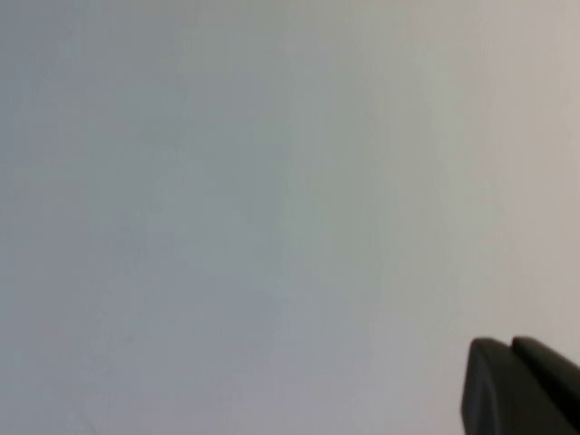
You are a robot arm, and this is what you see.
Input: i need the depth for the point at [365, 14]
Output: 357 mm.
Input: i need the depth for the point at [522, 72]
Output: 361 mm.
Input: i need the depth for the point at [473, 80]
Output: 361 mm.
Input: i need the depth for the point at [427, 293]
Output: 362 mm.
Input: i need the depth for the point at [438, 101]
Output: 361 mm.
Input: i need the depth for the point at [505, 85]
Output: 361 mm.
